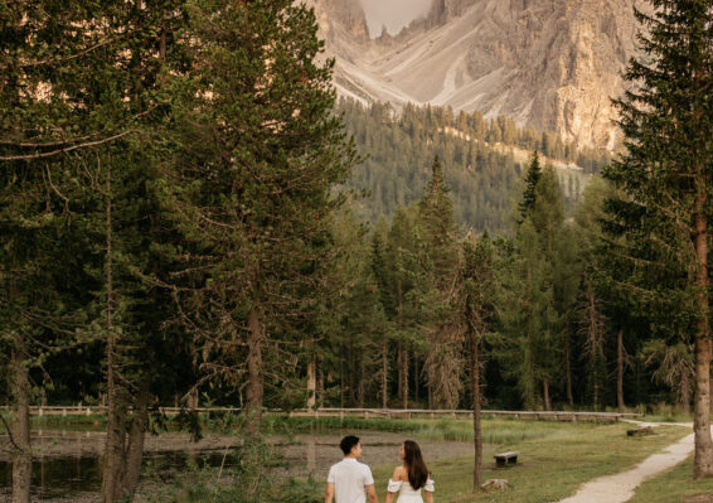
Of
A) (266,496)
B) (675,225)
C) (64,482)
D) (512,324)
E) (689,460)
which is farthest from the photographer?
(512,324)

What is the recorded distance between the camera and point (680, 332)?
2126 cm

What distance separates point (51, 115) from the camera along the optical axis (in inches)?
510

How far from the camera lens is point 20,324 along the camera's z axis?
669 inches

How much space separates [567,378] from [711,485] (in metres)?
49.4

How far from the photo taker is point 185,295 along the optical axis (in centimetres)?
2251

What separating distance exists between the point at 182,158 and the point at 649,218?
39.1 feet

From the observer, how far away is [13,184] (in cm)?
1356

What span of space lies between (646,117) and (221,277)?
11554 millimetres

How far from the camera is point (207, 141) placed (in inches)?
840

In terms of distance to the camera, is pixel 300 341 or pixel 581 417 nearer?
pixel 300 341

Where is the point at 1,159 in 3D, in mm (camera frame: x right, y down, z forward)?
(-4981, -1297, 12111)

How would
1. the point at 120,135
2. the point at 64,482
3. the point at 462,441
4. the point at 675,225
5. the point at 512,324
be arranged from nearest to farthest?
the point at 120,135
the point at 675,225
the point at 64,482
the point at 462,441
the point at 512,324

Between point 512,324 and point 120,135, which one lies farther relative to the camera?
point 512,324

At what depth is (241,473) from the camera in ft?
54.5

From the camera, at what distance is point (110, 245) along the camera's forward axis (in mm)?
19001

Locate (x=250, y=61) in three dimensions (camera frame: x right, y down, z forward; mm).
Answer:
(-2648, -4746, 21295)

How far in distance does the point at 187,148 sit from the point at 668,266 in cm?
1216

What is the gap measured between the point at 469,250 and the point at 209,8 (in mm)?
9730

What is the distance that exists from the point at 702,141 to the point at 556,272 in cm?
4861

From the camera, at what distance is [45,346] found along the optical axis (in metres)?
18.7

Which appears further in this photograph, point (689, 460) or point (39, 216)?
point (689, 460)

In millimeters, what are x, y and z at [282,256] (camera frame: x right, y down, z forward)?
(-1866, 121, 21799)
